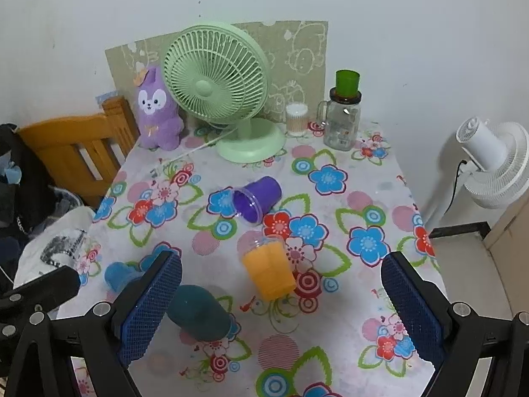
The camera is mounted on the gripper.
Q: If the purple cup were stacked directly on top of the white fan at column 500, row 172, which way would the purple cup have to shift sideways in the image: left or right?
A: Right
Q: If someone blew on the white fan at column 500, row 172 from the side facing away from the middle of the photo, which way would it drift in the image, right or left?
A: Left
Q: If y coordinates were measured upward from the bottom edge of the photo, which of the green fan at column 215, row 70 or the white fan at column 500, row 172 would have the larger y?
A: The green fan
